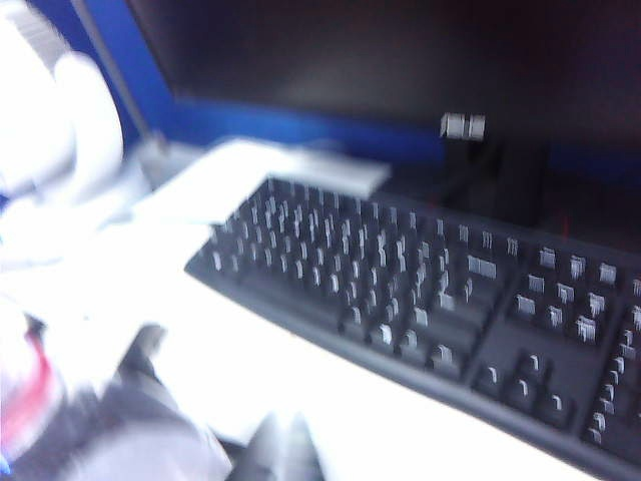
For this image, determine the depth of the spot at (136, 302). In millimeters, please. roughly 443 mm
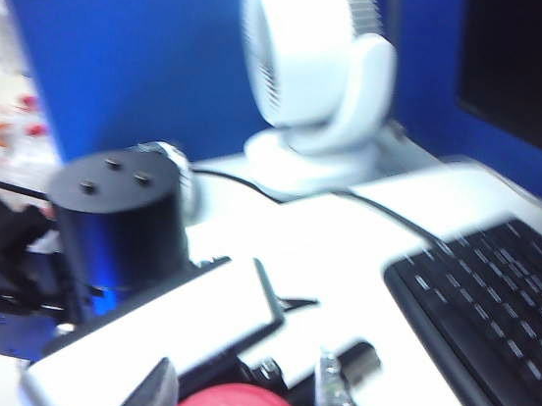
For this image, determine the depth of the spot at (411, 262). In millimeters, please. roughly 420 mm
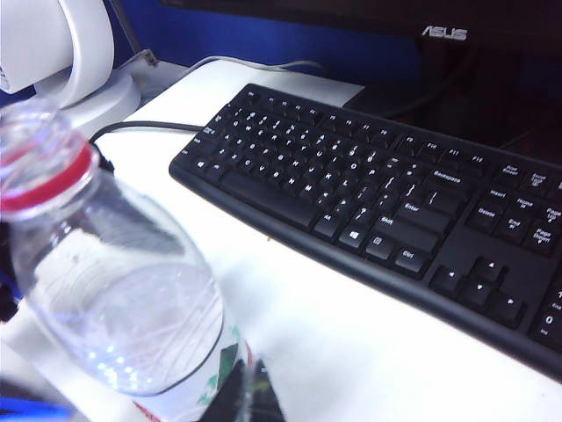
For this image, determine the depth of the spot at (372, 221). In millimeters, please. roughly 320 mm
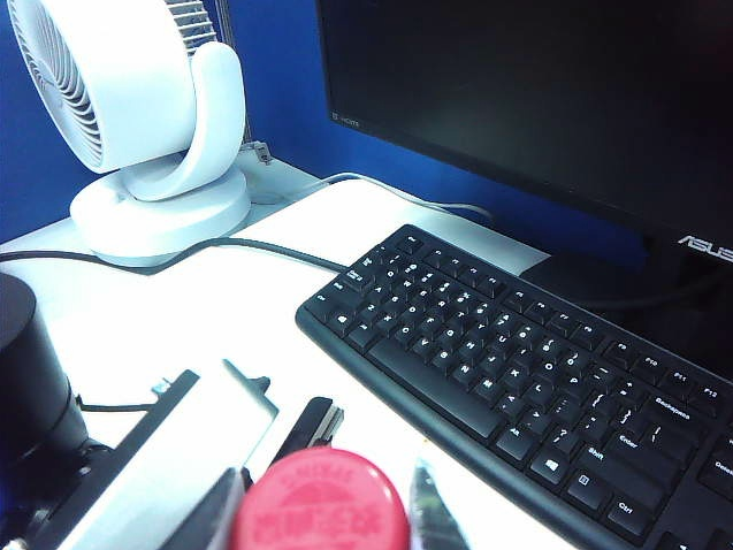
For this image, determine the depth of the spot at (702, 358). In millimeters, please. roughly 365 mm
